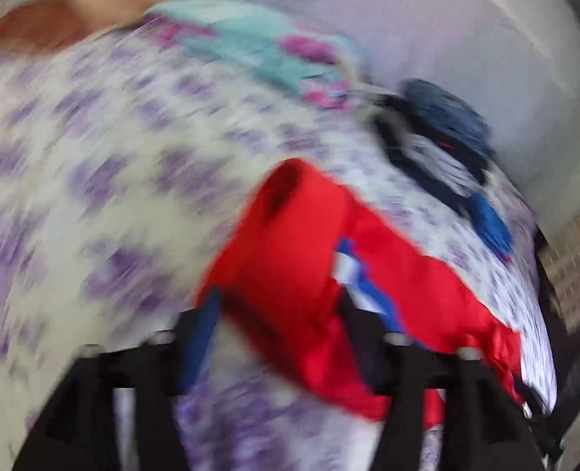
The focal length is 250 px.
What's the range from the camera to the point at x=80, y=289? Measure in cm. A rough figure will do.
10 cm
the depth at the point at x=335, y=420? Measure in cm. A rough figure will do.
11 cm
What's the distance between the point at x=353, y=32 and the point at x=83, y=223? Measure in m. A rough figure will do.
0.81 m
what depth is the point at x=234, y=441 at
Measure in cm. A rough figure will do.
9 cm
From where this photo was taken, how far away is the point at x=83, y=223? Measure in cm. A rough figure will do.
12 cm
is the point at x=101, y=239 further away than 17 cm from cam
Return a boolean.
false
